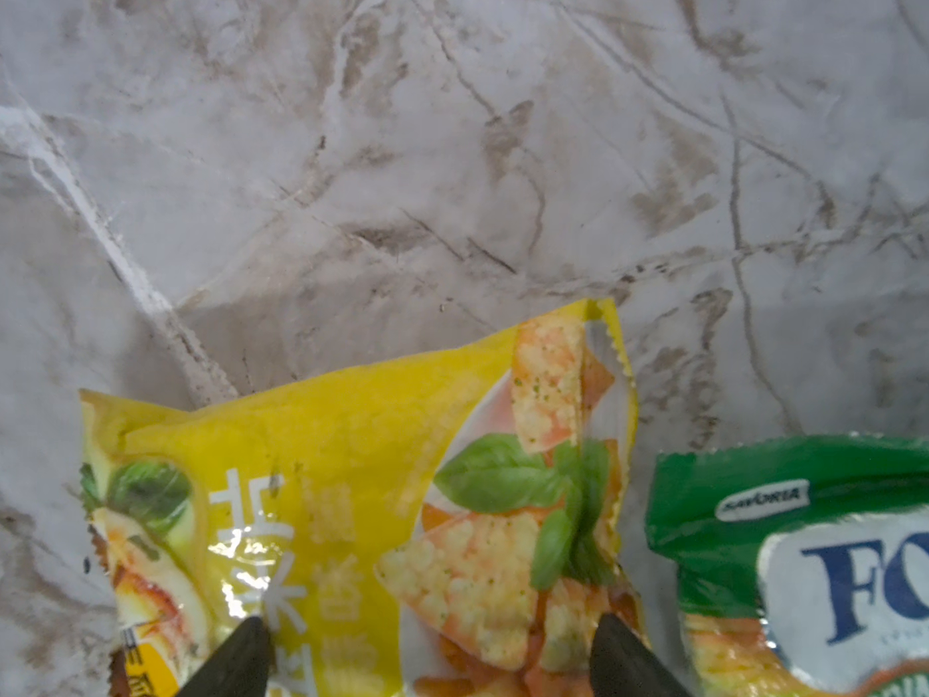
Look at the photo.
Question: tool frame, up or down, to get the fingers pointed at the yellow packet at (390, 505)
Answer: up

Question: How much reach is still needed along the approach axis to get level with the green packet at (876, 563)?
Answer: 0.010 metres

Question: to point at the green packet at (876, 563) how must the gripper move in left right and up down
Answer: 0.103 metres to the right, then 0.008 metres up

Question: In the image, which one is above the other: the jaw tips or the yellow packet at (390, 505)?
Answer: the yellow packet at (390, 505)

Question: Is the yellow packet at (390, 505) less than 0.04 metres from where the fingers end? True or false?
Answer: true

